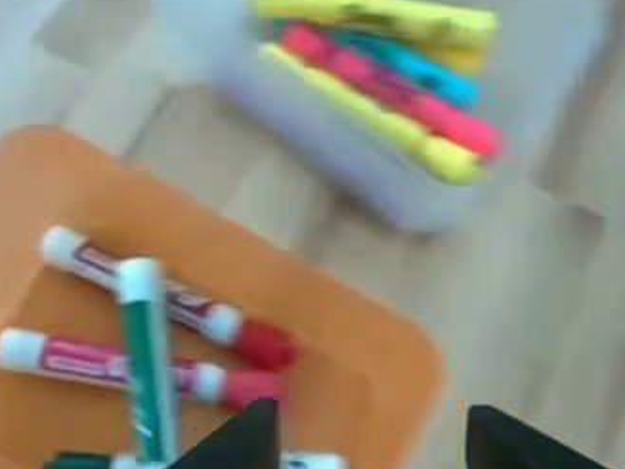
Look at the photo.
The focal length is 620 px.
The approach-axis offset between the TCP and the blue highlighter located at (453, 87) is 24 cm.
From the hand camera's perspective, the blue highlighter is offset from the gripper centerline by 6 cm up.
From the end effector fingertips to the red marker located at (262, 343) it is 17 cm.
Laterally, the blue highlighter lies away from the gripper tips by 5 cm to the right.
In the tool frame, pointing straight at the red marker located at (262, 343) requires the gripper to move down.
